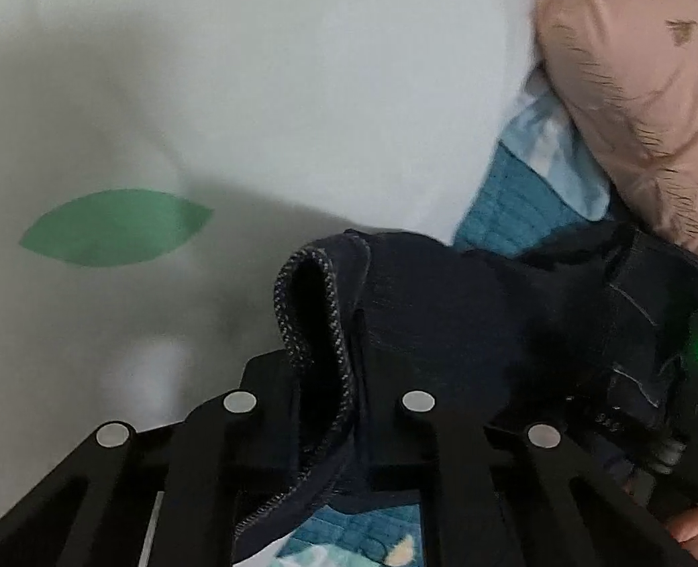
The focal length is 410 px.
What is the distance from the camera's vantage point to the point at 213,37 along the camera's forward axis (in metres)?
0.125

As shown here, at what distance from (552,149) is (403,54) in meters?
0.189

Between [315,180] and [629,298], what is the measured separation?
0.287 meters

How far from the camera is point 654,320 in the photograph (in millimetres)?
291

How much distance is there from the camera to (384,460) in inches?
2.89

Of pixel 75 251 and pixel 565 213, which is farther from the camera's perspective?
pixel 565 213

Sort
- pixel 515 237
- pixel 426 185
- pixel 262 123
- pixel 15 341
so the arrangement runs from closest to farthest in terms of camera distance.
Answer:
1. pixel 15 341
2. pixel 262 123
3. pixel 426 185
4. pixel 515 237

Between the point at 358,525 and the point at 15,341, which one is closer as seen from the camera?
the point at 15,341

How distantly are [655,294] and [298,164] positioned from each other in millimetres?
324

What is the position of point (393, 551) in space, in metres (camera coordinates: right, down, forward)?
(0.031, 0.176, 0.227)

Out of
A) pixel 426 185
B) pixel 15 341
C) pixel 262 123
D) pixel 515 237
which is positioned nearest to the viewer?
pixel 15 341

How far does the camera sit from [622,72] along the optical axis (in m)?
0.184

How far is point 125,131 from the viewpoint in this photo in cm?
11.8

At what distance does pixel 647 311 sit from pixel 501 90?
0.777ft

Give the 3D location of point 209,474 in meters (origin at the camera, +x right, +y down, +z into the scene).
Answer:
(-0.024, 0.035, 0.065)

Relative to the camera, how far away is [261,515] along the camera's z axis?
0.085 m

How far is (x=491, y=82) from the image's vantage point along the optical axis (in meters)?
0.192

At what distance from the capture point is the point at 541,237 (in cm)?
28.7

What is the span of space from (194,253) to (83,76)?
3.04 inches

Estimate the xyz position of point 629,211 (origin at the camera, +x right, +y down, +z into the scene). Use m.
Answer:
(0.257, -0.054, 0.309)

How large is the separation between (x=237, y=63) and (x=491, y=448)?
0.144m

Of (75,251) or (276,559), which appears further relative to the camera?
(276,559)

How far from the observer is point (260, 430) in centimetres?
8.1
